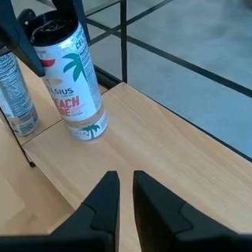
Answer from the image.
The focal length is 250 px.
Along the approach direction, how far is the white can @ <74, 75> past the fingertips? 0.161 meters
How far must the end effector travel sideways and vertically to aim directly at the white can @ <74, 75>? left 0.040 meters, up 0.028 meters
